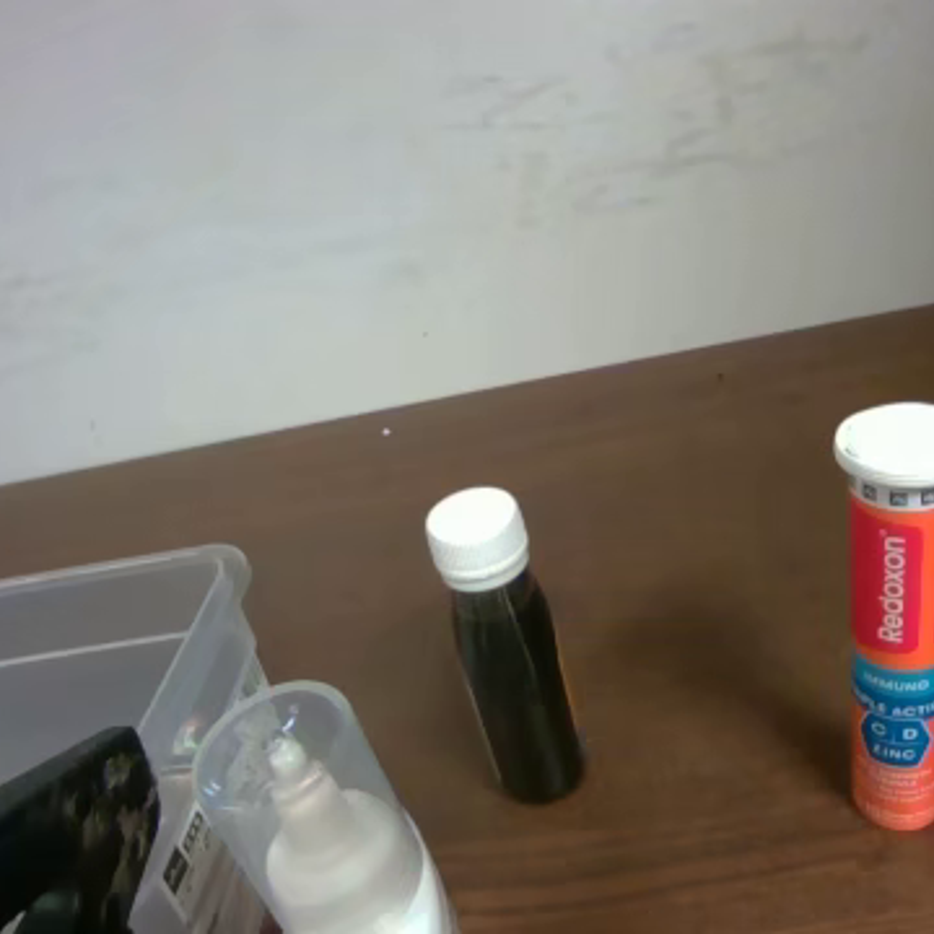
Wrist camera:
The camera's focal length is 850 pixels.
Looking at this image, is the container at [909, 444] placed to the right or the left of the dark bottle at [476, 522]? Right
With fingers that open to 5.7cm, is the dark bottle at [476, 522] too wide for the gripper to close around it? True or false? False
